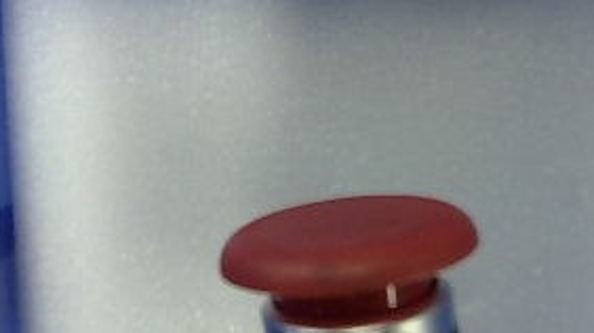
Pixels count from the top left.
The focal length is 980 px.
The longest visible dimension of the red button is 4 cm.
